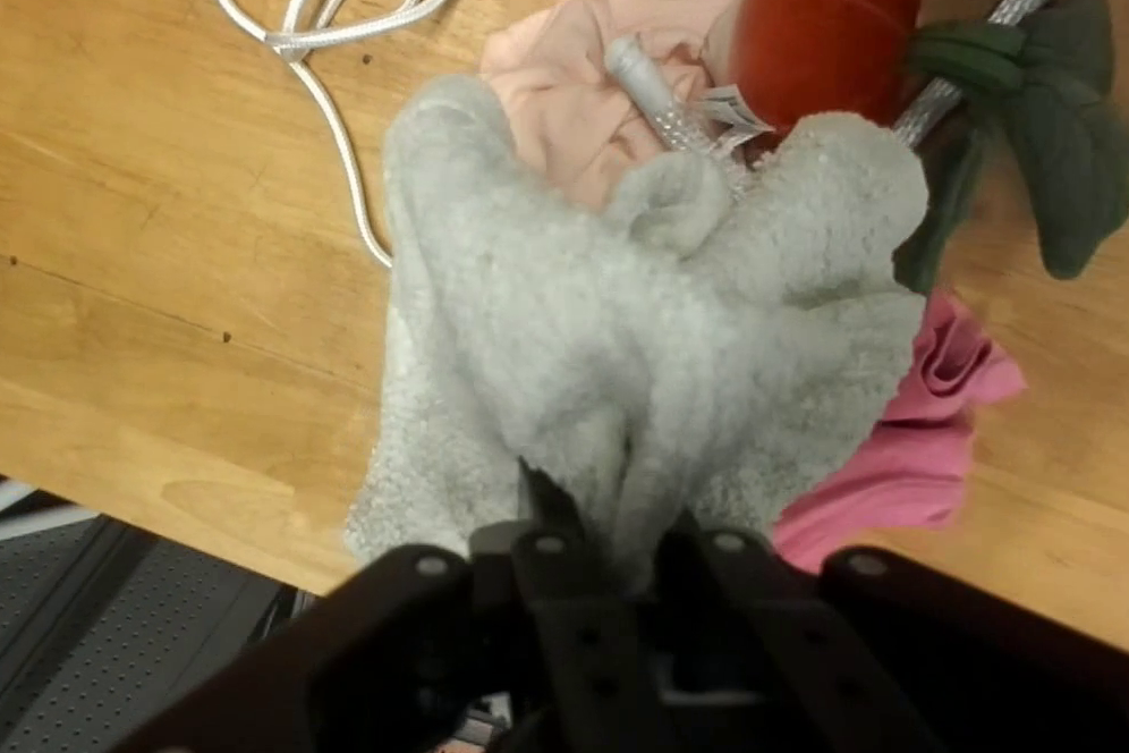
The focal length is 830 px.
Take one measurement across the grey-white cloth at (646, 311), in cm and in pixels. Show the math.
Actual span ≈ 8.1 cm
Endpoints: (621, 572), (661, 157)
Span in pixels = √((661 − 621)² + (572 − 157)²) = 417 px
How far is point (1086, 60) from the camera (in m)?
0.31
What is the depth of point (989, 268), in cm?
37.5
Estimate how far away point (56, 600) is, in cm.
101.4
